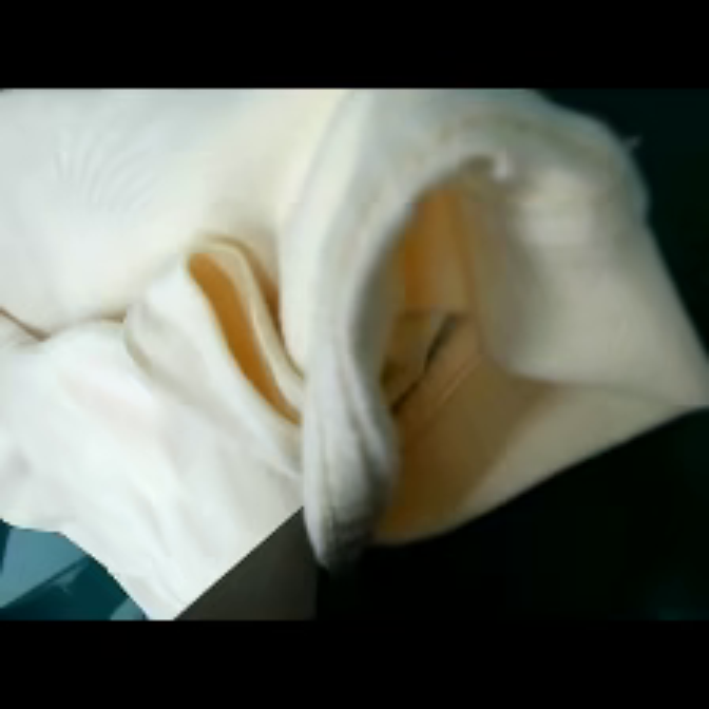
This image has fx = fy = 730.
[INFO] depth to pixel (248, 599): 4.4 in.
